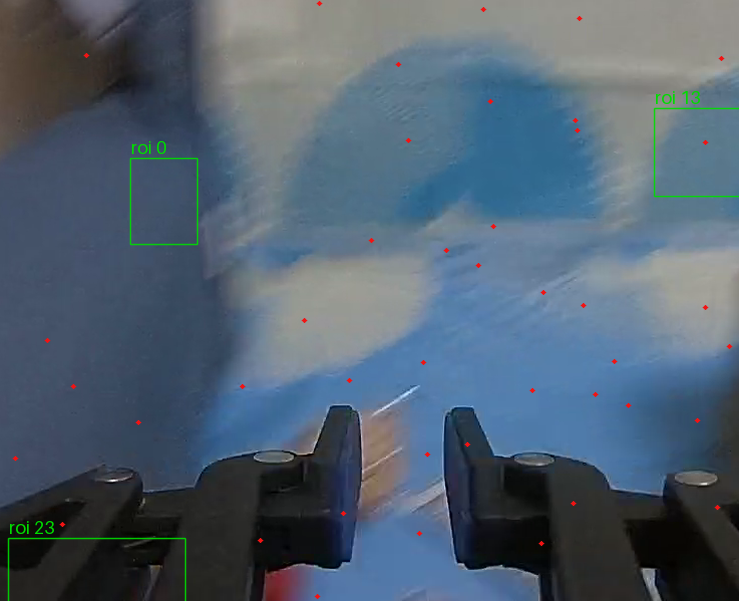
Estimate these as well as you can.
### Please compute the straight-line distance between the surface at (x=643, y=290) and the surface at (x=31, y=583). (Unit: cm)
56.3

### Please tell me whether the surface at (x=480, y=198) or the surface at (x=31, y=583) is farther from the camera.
surface at (x=480, y=198)

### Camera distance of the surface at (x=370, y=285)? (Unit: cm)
59.1

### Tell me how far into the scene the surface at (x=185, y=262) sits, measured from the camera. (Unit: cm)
49.0

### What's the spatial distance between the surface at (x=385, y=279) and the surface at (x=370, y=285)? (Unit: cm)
1.4

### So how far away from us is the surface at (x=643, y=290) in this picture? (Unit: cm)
57.0

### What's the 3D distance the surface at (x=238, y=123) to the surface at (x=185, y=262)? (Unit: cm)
14.2

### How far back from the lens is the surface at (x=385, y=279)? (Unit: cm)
59.5

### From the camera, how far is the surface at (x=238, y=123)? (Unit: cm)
57.2

